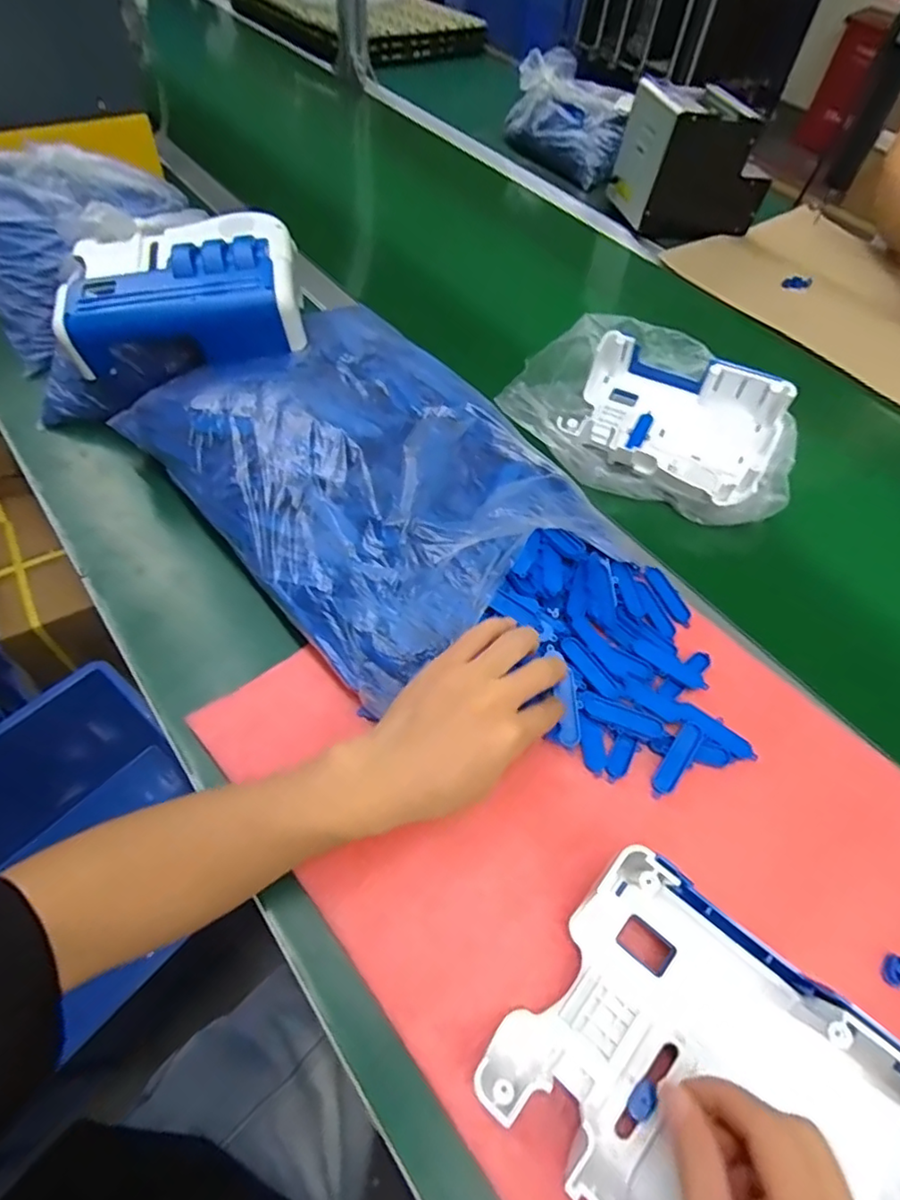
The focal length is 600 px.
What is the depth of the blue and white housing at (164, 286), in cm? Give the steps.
Endpoints: (53, 311), (295, 281)
Real size ≈ 20.3 cm
Apparent size = √((295 − 53)² + (311 − 281)²) = 244 px
Depth = focal length × real size ÷ apparent size = 600 × 20.3 ÷ 244 = 49.9 cm
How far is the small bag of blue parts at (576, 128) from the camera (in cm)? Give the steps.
Endpoints: (518, 74), (622, 138)
Real size ≈ 19.7 cm
Apparent size = √((622 − 518)² + (138 − 74)²) = 122 px
Depth = focal length × real size ÷ apparent size = 600 × 19.7 ÷ 122 = 96.9 cm
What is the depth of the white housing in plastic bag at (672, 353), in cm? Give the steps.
Endpoints: (494, 400), (789, 499)
Real size ≈ 29.6 cm
Apparent size = √((789 − 494)² + (499 − 400)²) = 311 px
Depth = focal length × real size ÷ apparent size = 600 × 29.6 ÷ 311 = 57.1 cm
